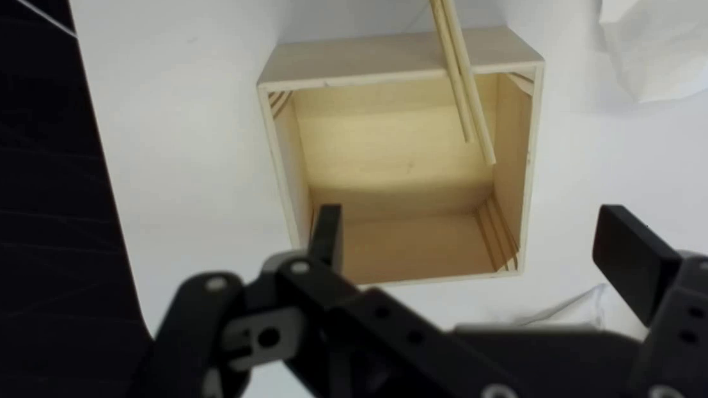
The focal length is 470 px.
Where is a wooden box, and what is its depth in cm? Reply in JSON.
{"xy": [371, 150], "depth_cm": 28.7}
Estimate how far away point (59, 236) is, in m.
1.181
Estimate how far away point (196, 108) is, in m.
0.267
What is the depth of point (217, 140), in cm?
27.8
